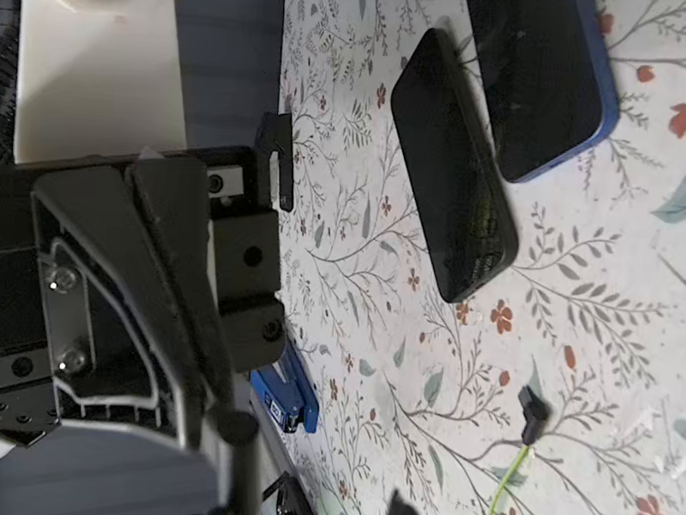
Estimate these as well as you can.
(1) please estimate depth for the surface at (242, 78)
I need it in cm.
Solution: 71.4
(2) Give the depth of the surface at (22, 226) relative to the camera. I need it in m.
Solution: 0.144
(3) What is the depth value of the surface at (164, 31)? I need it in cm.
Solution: 14.6
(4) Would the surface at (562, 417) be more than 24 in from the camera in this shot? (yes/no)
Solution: No
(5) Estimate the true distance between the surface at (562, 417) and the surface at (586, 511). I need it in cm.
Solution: 3.5
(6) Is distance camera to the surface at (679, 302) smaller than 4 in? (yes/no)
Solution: No
